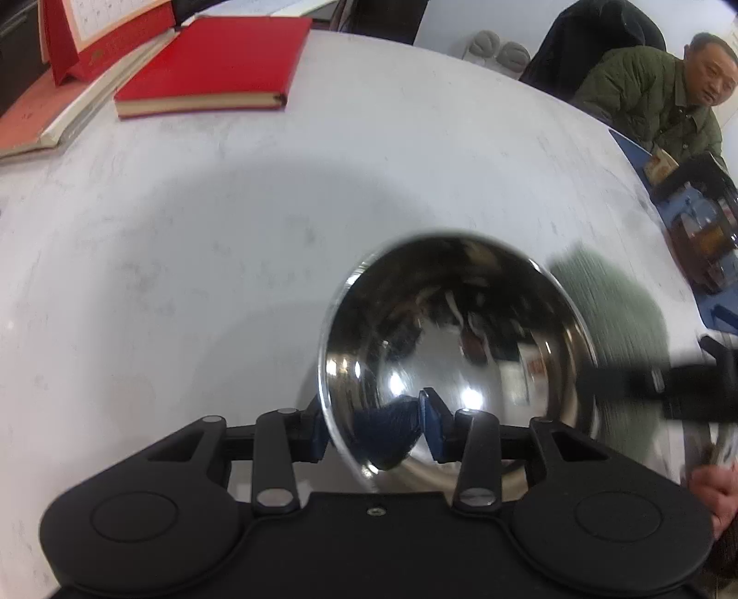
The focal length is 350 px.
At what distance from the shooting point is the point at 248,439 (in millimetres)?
88

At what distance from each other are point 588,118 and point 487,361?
22.43 inches

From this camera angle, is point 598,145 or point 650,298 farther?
point 598,145

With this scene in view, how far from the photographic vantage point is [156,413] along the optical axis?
0.147 meters

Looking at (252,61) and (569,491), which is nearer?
(569,491)

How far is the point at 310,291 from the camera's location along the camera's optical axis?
19.5 cm

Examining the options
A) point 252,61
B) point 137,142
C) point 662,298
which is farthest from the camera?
point 662,298

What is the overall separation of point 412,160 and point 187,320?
21.0 cm

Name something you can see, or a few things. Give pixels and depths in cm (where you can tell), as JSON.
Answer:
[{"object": "green jacket", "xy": [646, 96]}, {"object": "red book", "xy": [212, 64], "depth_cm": 24.6}, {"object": "steel bowl", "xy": [455, 341], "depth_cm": 15.4}, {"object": "white marble table", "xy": [207, 221], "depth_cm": 19.9}, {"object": "green cloth", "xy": [618, 303], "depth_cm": 25.6}]

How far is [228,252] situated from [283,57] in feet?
0.794

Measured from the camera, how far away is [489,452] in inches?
3.02

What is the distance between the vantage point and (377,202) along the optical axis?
235 mm

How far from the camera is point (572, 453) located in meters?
0.076

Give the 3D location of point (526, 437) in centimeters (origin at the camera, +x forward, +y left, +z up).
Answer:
(8.6, -4.2, -3.4)

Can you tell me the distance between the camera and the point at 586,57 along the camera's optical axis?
2.506 ft

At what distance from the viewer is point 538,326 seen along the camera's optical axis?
0.470 feet

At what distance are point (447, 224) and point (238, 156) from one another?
16.8 cm

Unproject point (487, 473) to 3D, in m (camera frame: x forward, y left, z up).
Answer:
(0.068, -0.024, -0.035)
